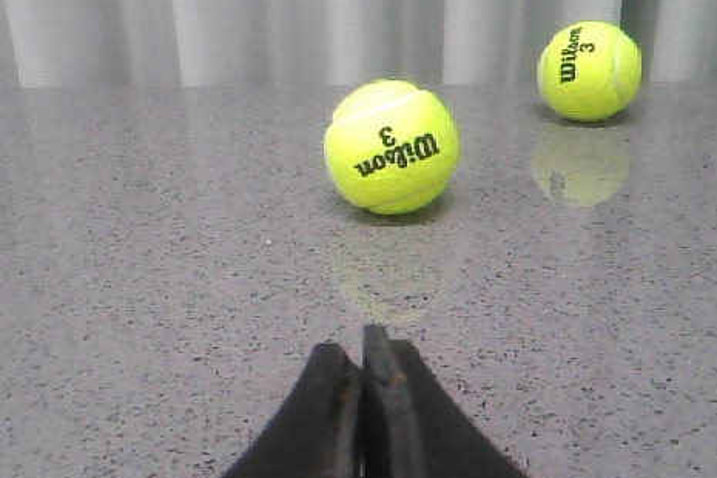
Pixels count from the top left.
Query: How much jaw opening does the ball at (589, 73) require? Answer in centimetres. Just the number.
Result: 6.6
